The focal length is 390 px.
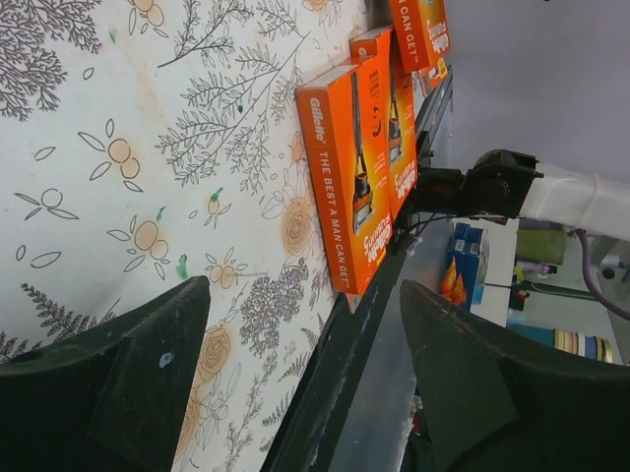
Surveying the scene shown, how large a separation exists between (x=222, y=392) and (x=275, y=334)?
0.186 ft

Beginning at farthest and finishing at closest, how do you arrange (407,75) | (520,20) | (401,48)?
(520,20)
(407,75)
(401,48)

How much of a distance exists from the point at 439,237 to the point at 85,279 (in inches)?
29.52

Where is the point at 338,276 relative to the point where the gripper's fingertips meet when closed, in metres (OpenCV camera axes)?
(0.028, 0.014, 0.183)

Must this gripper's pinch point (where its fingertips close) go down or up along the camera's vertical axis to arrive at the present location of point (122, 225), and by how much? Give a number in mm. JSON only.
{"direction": "up", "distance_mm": 24}

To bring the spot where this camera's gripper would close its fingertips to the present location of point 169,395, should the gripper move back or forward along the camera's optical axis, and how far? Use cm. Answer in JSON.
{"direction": "back", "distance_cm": 4.1}

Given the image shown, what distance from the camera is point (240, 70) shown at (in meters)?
0.205

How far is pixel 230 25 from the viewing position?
0.194 metres

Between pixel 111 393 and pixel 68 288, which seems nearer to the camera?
pixel 111 393

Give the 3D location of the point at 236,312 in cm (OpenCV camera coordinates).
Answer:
(-4.2, 4.3, 22.8)

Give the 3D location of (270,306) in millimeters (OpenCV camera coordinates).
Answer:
(-25, 45, 260)

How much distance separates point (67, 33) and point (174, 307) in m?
0.099

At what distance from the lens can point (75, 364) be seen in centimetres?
6.6

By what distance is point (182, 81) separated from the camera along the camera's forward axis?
172 millimetres

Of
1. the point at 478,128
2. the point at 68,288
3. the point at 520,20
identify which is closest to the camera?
the point at 68,288

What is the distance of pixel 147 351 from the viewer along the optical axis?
0.093m

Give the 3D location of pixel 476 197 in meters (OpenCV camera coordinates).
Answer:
(0.207, -0.052, 0.470)

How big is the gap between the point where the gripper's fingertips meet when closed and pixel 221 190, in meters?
0.082

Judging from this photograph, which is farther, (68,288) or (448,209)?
(448,209)

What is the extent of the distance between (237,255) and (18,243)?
0.113 metres

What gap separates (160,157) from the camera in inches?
6.58

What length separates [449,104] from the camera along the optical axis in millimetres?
725

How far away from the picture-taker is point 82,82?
134 millimetres

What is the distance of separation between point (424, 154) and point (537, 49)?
0.264 metres

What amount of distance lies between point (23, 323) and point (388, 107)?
32.2 centimetres

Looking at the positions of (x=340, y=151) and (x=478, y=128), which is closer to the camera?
(x=340, y=151)

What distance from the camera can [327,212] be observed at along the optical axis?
0.298m
